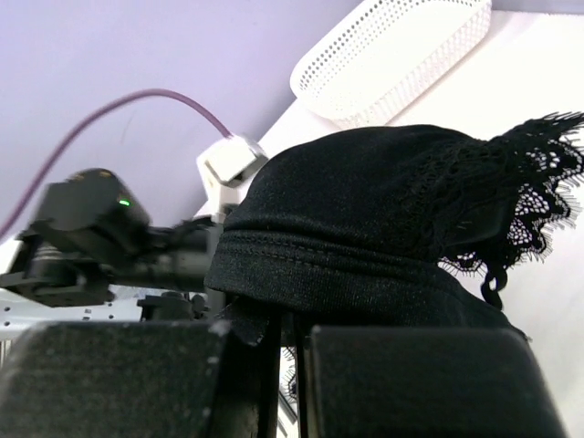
the surface at (250, 177) depth value (inches): 12
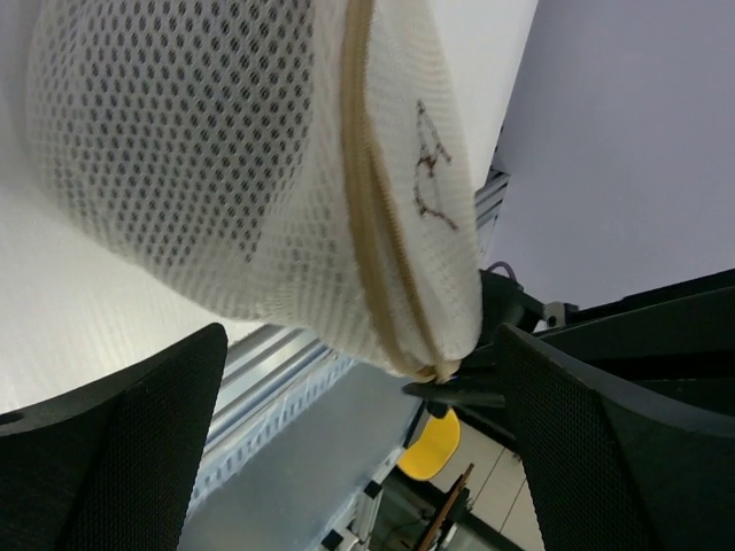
the surface at (63, 317) depth value (inches): 8
